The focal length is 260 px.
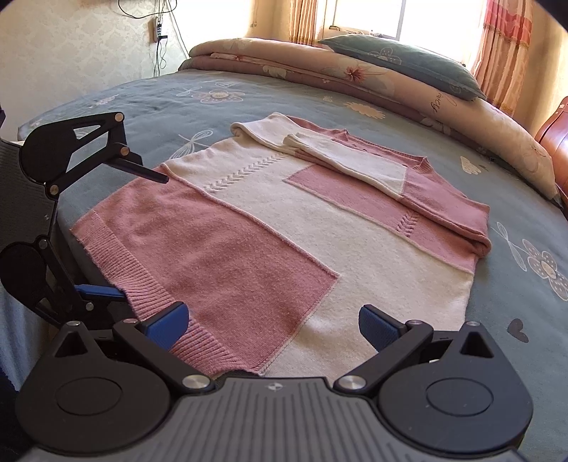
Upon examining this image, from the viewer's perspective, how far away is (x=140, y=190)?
322 millimetres

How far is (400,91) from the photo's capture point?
2.526ft

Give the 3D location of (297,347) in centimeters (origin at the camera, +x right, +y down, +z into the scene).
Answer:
(1.8, 8.0, 19.5)

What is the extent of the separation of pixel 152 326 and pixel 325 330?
149 millimetres

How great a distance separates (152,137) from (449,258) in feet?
1.794

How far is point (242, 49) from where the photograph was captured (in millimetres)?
1050

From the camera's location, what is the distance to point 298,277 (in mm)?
241

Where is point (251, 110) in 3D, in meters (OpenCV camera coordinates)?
(-0.058, -0.334, 0.603)

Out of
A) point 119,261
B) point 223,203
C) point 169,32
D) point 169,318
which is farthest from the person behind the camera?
point 169,32

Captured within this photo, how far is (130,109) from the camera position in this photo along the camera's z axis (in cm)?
61.3

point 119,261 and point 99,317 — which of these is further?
point 119,261

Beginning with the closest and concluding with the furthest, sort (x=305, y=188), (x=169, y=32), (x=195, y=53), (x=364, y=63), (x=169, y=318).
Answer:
(x=169, y=318)
(x=305, y=188)
(x=364, y=63)
(x=195, y=53)
(x=169, y=32)

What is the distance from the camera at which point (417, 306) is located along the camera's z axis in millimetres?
226

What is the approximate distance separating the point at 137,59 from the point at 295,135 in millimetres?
1771

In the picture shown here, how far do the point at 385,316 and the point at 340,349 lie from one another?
100 mm

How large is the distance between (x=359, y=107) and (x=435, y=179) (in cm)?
49.9

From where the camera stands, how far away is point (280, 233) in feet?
0.914

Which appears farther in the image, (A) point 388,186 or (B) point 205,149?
(B) point 205,149

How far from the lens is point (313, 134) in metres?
0.505

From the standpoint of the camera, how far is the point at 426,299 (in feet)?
0.763

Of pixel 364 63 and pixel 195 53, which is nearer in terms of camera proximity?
pixel 364 63

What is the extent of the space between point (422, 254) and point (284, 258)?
0.540 ft

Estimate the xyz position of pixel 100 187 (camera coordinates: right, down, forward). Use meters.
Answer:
(-0.263, -0.086, 0.334)
